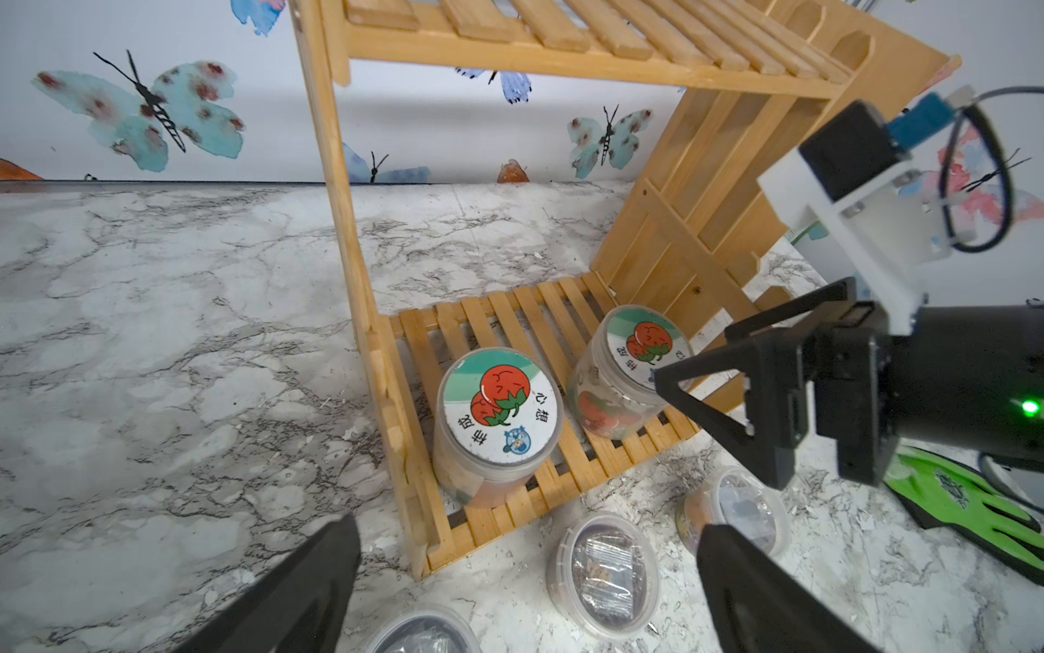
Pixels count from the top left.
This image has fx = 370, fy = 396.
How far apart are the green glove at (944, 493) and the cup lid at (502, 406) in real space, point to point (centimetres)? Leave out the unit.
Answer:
54
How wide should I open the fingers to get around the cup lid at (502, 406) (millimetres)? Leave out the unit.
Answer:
76
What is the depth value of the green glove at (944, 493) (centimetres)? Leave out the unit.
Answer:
42
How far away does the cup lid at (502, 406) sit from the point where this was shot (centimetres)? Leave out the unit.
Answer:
23
